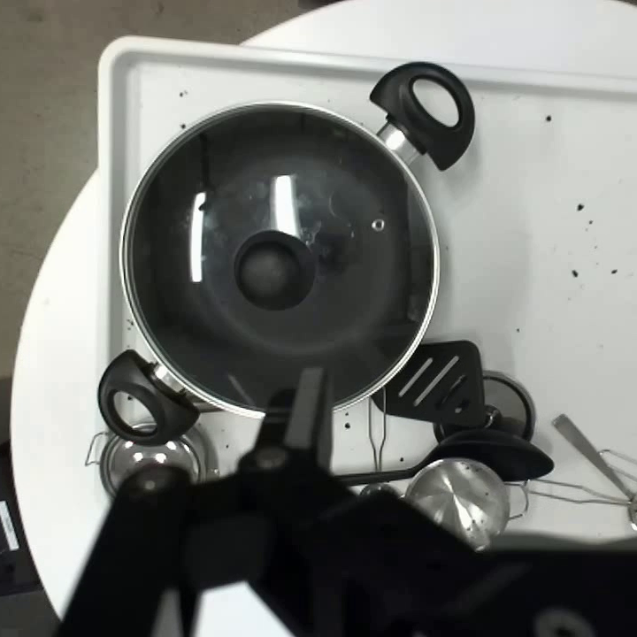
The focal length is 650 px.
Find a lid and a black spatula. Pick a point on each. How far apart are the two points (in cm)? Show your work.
Lid: at (348, 326), depth ≈ 56.6 cm
Black spatula: at (438, 386), depth ≈ 57.0 cm
Offset across the image ≈ 9.5 cm
Depth offset = 57.0 − 56.6 = 0.4 cm
Total distance = √(offset across the image² + depth offset²) = √(9.5² + 0.4²) = 9.5 cm
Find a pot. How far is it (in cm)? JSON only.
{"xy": [462, 125], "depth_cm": 46.7}
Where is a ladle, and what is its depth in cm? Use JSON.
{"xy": [495, 452], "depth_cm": 58.4}
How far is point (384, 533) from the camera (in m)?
0.090
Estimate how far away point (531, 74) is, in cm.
55.7
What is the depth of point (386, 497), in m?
0.099
